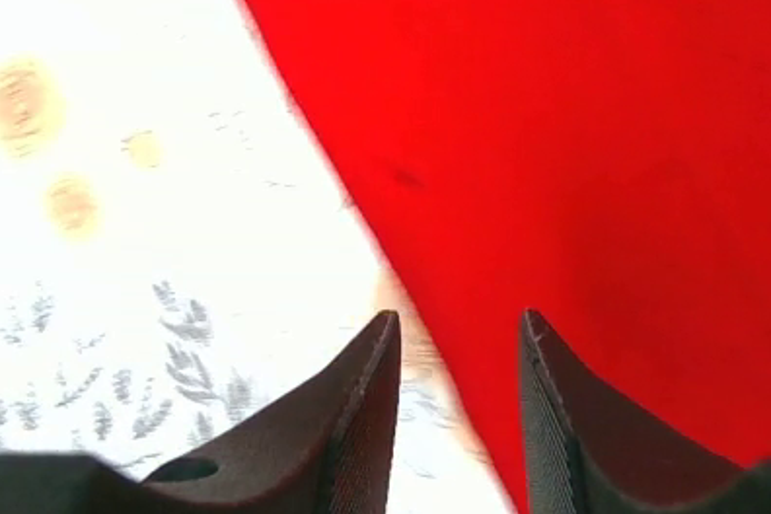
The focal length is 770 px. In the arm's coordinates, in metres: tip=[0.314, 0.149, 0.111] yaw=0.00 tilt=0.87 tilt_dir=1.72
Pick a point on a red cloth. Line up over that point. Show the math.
Red cloth: at (686, 55)
Spot straight below the gripper: (514, 287)
Error right in the picture ~ 0.052 m
Error up in the picture ~ 0.070 m
Picture right, in the arm's axes = (cos(yaw), sin(yaw)) = (cos(0.00), sin(0.00)) = (1.000, 0.000)
Picture up, in the arm's axes = (-sin(yaw), cos(yaw)) = (0.000, 1.000)
Move = error right * picture right + error up * picture up = 0.052 * (1.000, 0.000) + 0.070 * (0.000, 1.000) = (0.052, 0.070) m
Goal = tip + move = (0.314, 0.149) + (0.052, 0.070) = (0.366, 0.219) m
Distance to move = sqrt(0.052**2 + 0.070**2) = 0.087 m
Lined up before the move (within 0.02 m)? 0.087 >= 0.02, so no
